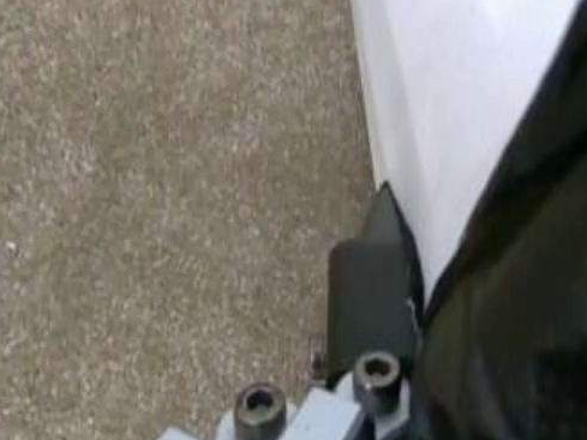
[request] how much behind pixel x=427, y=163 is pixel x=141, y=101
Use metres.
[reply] 0.142 meters
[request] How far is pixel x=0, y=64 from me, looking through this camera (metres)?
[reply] 0.253 meters
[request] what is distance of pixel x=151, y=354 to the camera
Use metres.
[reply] 0.258 meters
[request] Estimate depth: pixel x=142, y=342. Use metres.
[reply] 0.257 meters
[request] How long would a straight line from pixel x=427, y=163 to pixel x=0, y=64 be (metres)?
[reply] 0.199 meters
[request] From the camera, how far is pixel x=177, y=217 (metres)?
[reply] 0.269 meters
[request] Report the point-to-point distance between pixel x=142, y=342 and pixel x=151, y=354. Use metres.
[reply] 0.006 meters
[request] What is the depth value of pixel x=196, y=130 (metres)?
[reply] 0.277 meters
